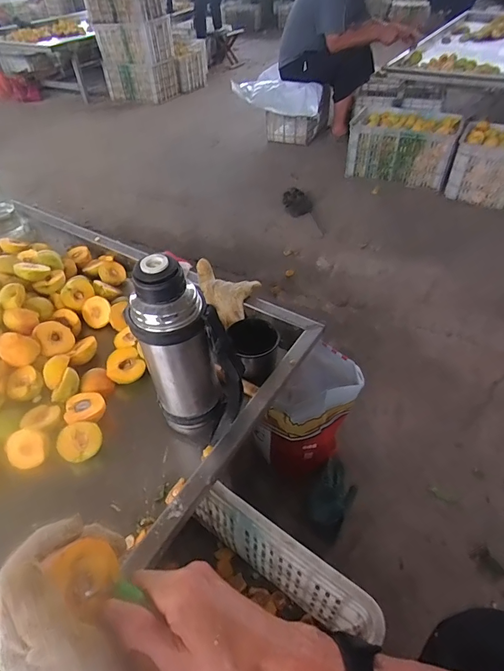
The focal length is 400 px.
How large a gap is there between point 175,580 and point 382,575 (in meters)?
0.750

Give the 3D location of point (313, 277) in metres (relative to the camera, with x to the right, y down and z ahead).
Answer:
(0.293, -0.276, 1.916)

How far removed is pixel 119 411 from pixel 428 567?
2.442 ft

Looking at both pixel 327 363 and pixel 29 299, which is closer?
pixel 29 299

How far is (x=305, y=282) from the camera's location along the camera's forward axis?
1947 millimetres

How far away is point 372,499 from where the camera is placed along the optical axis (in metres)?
0.962

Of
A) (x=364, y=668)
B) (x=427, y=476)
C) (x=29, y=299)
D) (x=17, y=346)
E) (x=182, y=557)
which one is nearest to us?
(x=364, y=668)

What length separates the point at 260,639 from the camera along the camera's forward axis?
0.277 meters

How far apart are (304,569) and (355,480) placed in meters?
0.377

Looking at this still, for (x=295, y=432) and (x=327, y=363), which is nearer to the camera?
(x=295, y=432)

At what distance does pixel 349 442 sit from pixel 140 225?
1.851 metres

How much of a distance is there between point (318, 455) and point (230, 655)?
76.1 cm

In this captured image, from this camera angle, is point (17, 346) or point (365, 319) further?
point (365, 319)

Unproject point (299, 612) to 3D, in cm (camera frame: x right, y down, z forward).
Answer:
(9.5, 54.7, 79.4)

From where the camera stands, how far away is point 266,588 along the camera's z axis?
81.6 centimetres

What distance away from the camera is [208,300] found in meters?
0.823

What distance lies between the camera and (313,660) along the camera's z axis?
273mm

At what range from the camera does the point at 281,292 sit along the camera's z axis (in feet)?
6.692

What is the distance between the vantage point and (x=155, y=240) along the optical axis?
2349 mm

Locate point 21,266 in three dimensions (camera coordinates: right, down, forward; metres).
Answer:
(-0.469, -0.142, 0.819)

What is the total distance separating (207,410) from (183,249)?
6.004 ft

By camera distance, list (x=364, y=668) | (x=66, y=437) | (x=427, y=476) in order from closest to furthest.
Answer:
1. (x=364, y=668)
2. (x=66, y=437)
3. (x=427, y=476)

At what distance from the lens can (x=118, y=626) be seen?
27.2 cm
